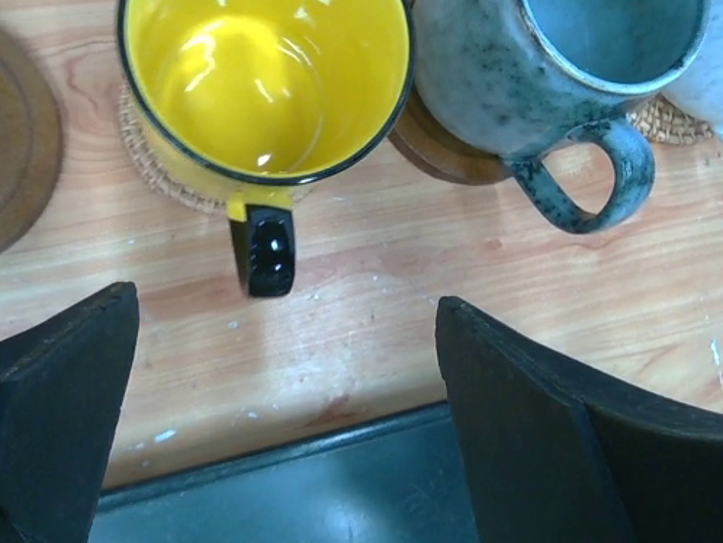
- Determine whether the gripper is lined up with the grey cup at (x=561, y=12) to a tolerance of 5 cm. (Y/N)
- N
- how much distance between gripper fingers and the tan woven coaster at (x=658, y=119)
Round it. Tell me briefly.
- It measures 26 cm.
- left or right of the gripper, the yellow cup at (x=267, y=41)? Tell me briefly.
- Left, that's it.
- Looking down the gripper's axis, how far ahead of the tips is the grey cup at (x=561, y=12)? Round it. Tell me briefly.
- Looks like 16 cm.
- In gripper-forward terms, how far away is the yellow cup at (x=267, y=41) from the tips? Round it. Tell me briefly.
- About 13 cm along the axis.
